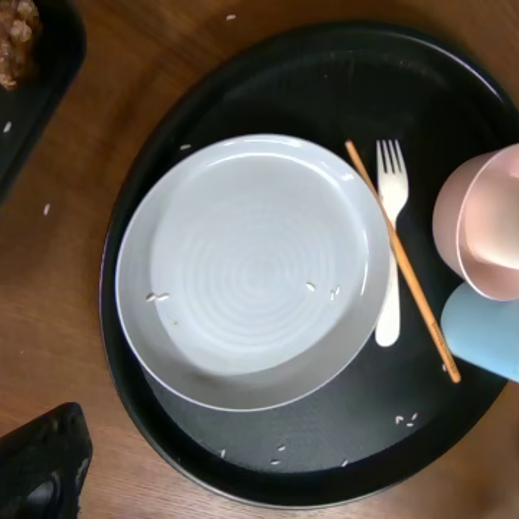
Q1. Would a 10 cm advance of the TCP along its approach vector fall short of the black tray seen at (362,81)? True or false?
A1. true

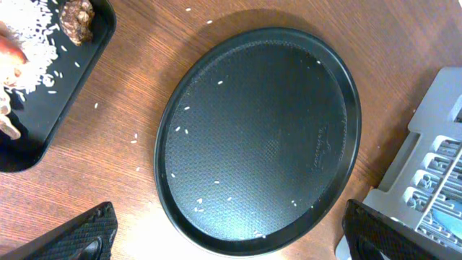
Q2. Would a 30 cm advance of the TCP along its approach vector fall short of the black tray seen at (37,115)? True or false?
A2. false

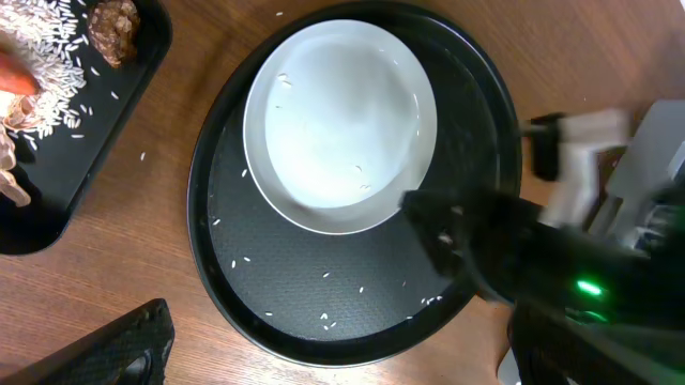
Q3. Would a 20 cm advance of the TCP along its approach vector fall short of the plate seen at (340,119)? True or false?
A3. true

